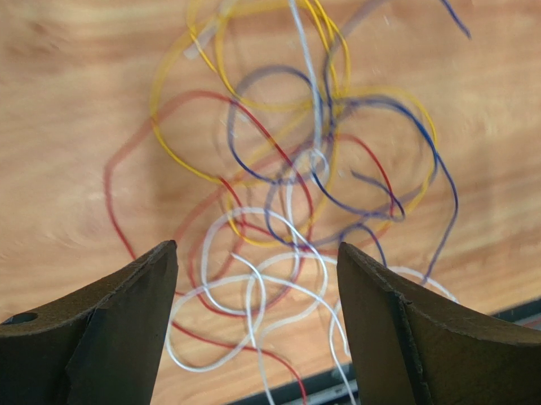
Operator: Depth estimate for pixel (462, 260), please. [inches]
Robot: 12.3 inches.
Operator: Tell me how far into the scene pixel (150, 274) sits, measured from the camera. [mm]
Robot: 109 millimeters.
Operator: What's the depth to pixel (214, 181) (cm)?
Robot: 24.0 centimeters.
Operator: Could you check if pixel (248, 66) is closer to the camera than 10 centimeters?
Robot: No.
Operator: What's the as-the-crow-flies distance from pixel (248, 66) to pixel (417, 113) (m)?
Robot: 0.128 meters.
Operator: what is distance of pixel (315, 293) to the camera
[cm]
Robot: 28.1 centimeters.
